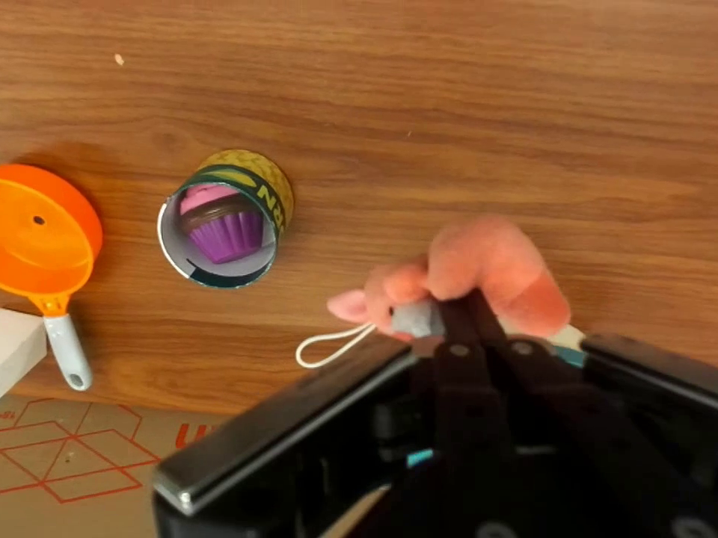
What's the range from the camera to the pink-and-purple toy cupcake at pixel (224,225)?
I'd say 11.6 inches.

The surface at (255,350) and the plush at pixel (491,257): distance?
Straight line: 10.5 inches.

Tell me the distance from the viewpoint to the can at pixel (262,175).
Approximately 12.1 inches.

